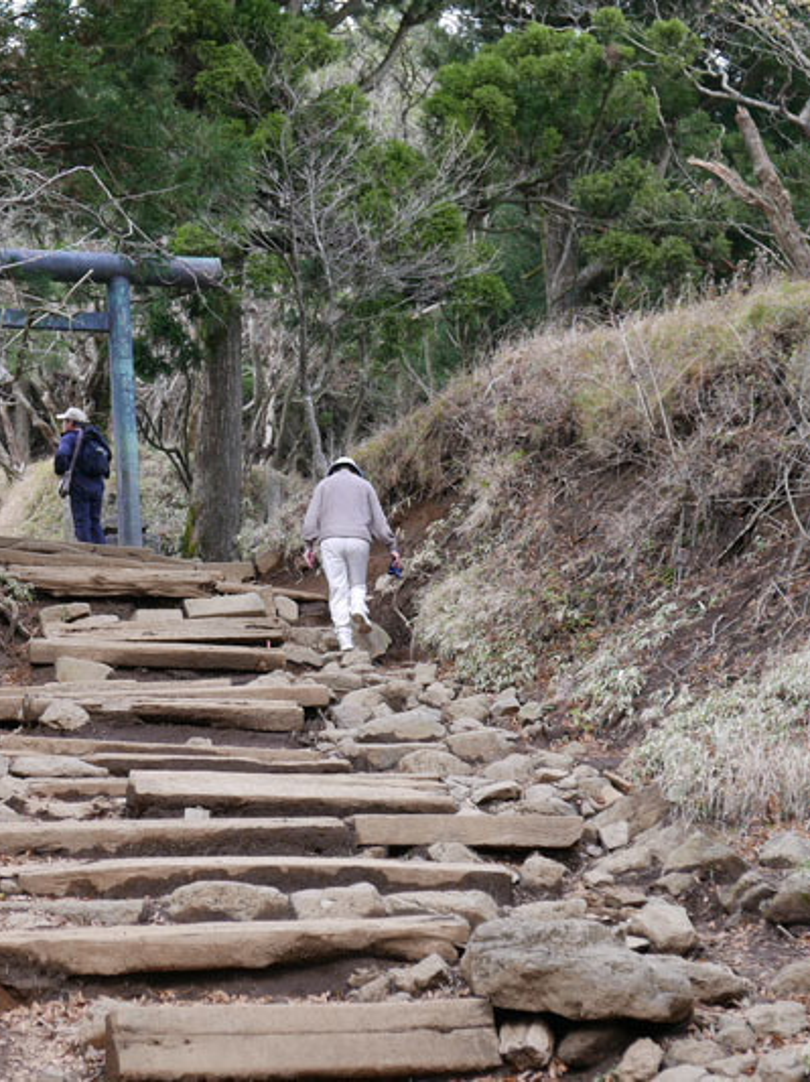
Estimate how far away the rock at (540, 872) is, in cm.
600.4
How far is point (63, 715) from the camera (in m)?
7.82
